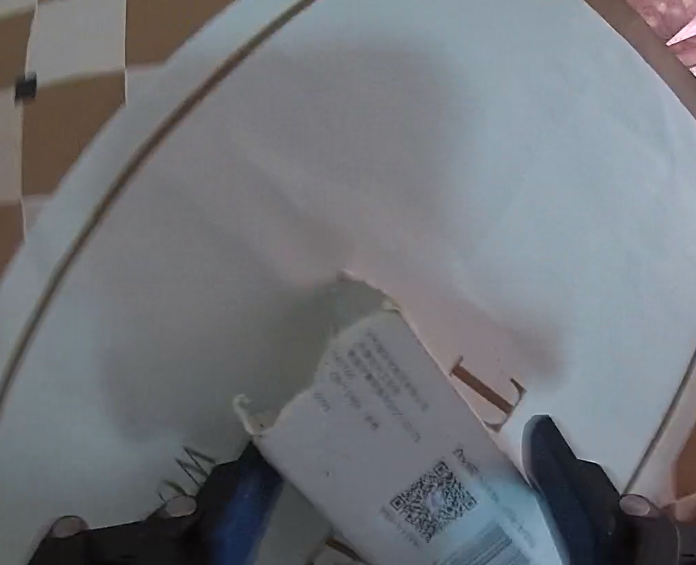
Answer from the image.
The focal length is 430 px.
In this image, the depth of the small white torn-ended carton at pixel (402, 463) is roughly 4 inches.
Of the spot at pixel (188, 122) and the spot at pixel (622, 41), the lower depth value goes to the spot at pixel (188, 122).
Between the spot at pixel (177, 412) and the spot at pixel (547, 244), the object deeper in the scene is the spot at pixel (547, 244).
From the lens, the spot at pixel (114, 321) is about 5 inches away.
The spot at pixel (469, 311) sits 5 inches from the camera.
The estimated distance from the spot at pixel (188, 122) to the small white torn-ended carton at pixel (402, 463) is 5 inches.
From where the picture was taken, the spot at pixel (290, 147) is about 5 inches away.
The 3D distance between the spot at pixel (290, 147) and the spot at pixel (622, 41) comes to 7 inches.
